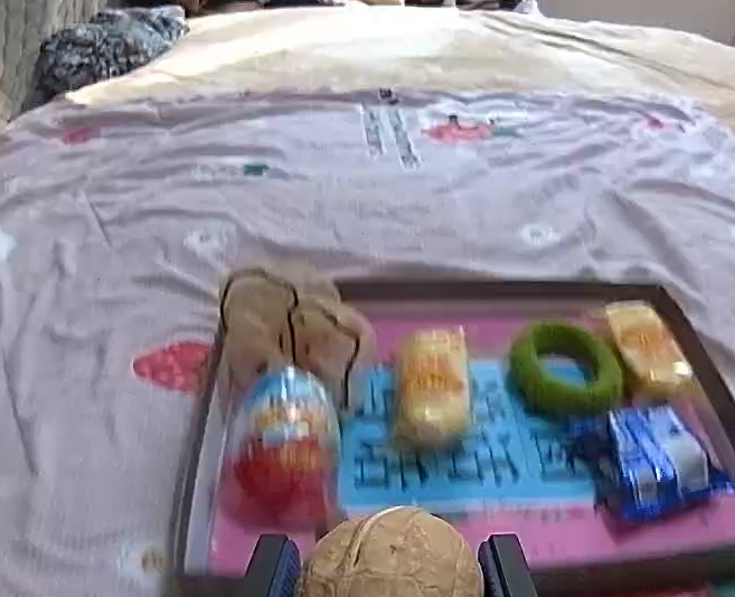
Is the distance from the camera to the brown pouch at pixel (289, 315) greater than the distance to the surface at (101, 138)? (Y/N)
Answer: N
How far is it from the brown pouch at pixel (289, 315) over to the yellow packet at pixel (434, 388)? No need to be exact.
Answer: around 10 cm
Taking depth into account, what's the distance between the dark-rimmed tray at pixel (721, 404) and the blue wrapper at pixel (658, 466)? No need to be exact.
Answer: around 8 cm
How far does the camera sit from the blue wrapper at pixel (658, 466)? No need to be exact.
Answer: around 33 cm
